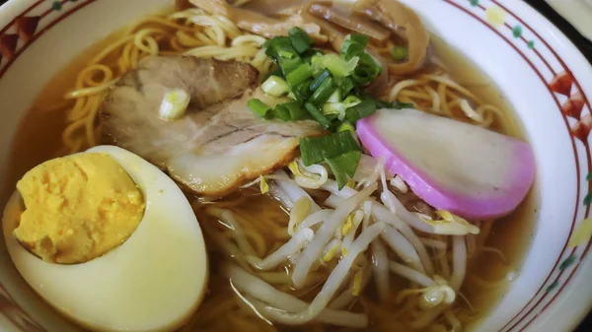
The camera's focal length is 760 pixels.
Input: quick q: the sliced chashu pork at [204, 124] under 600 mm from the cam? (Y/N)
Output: Y.
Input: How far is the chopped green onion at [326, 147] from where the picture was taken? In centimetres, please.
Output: Close to 22 cm.
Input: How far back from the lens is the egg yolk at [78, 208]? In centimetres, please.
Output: Looks like 19 cm.
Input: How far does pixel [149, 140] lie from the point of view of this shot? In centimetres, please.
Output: It's 22 cm away.
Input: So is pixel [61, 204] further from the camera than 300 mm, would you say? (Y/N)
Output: N.
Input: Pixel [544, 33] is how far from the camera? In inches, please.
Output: About 9 in from the camera.
